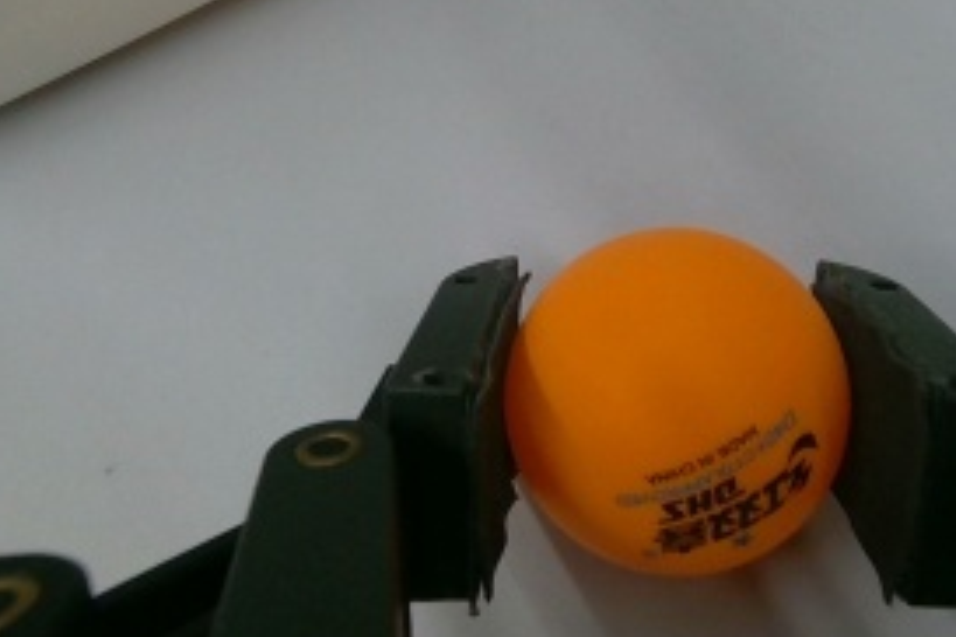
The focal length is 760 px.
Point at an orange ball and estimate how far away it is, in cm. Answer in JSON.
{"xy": [677, 386], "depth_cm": 6.1}
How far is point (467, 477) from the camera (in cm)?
6.7
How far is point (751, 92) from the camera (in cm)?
13.4
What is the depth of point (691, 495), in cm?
6.1
